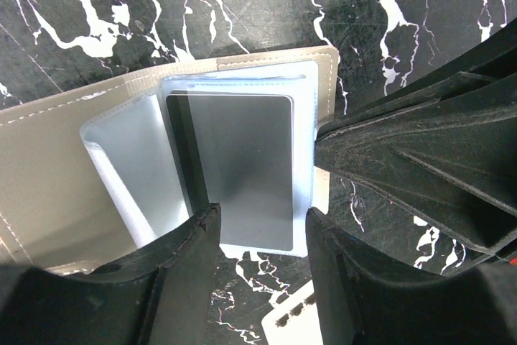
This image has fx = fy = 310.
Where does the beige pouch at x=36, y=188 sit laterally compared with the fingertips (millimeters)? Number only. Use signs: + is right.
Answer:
-102
